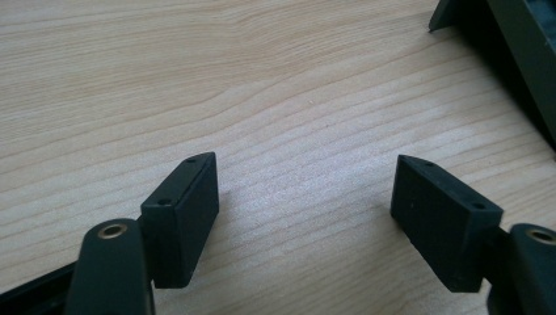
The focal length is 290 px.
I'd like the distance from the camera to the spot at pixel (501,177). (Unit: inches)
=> Roughly 4 in.
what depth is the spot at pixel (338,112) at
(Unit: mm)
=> Roughly 131 mm.
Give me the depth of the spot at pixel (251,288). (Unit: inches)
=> Roughly 4 in.
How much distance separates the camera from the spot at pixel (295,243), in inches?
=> Roughly 4 in.
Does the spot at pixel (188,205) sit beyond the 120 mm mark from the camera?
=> No.
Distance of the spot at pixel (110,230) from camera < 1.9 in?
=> No.
